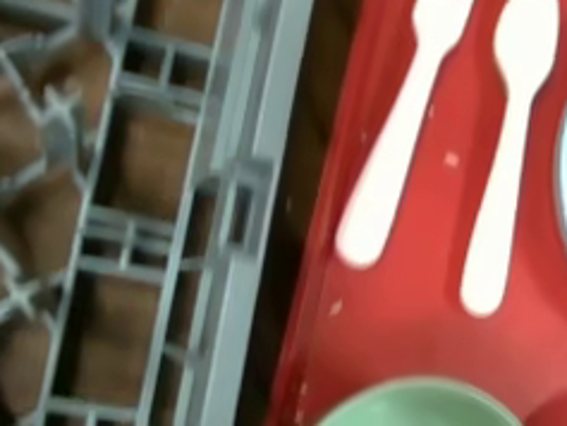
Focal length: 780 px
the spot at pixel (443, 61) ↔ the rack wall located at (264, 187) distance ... 15.8 cm
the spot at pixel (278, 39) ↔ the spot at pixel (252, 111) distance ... 2.3 cm
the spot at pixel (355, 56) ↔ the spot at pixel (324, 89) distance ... 2.0 cm
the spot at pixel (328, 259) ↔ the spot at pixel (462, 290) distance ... 6.4 cm
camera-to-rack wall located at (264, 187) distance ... 23.5 cm
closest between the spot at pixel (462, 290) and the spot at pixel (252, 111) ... The spot at pixel (252, 111)
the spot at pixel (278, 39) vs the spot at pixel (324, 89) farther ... The spot at pixel (324, 89)
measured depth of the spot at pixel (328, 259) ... 33.3 cm
